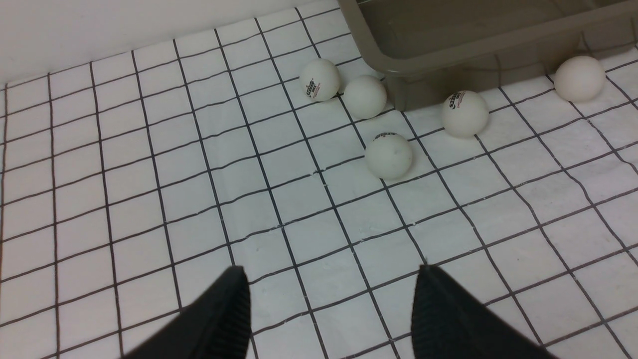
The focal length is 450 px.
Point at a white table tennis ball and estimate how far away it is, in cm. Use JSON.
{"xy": [364, 93], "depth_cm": 40.8}
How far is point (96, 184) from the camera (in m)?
0.423
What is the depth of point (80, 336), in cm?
34.9
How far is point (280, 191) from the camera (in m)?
0.399
